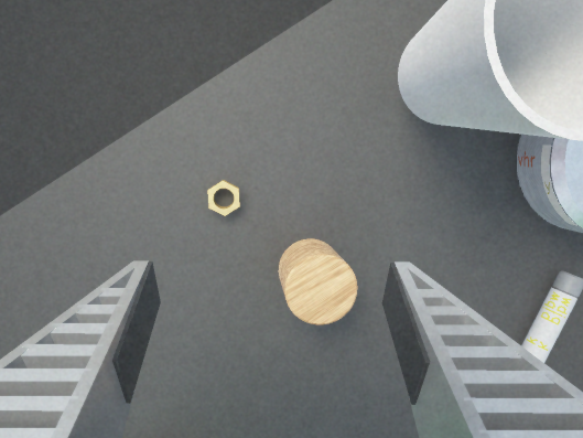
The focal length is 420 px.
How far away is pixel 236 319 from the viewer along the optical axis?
23.9 cm

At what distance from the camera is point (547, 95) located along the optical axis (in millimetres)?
190

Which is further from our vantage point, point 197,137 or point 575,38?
point 197,137

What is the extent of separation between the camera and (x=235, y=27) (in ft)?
2.839

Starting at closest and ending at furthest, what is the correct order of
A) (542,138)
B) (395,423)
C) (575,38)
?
(575,38) < (542,138) < (395,423)

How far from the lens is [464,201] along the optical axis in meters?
0.244

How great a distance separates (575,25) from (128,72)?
84.3cm

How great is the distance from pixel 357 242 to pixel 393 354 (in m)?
0.072

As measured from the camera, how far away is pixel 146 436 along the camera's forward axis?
244mm

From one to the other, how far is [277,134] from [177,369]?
144mm

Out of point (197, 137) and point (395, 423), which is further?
point (395, 423)

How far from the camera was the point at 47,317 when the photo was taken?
227 mm

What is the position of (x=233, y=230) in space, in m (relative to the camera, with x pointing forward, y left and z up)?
(0.231, 0.032, -0.006)

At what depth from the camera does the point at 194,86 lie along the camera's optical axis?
2.868ft

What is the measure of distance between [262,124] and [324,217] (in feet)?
0.201

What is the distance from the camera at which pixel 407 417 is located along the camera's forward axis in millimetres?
261

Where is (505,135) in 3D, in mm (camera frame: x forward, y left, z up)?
(241, -118, 47)
